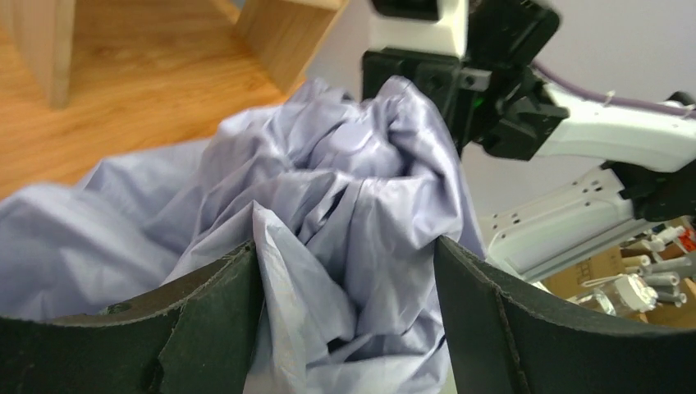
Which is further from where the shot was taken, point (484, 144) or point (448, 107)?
point (484, 144)

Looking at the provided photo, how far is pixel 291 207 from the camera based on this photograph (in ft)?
0.463

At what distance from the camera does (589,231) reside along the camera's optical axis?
1.582 ft

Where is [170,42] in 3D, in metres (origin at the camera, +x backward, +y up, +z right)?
(-0.614, 0.277, -0.322)

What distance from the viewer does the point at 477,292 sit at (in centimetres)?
9.8

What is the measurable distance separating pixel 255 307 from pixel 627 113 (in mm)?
385

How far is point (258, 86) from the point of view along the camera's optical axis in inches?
27.07

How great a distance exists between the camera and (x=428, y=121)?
0.528ft

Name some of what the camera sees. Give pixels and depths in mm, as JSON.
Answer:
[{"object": "fabric", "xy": [353, 245], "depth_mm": 140}]

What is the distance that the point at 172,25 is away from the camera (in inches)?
25.31

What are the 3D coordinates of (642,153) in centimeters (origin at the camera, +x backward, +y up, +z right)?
(-36.2, 4.8, 29.7)

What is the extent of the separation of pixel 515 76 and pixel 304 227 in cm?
23.2

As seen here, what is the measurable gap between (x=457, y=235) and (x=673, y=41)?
655mm

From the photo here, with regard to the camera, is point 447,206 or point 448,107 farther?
point 448,107

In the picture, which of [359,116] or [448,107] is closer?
[359,116]

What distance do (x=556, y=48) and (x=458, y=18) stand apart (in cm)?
53.0

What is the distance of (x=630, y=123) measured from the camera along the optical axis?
33.3 centimetres

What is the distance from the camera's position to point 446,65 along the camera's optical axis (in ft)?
0.647
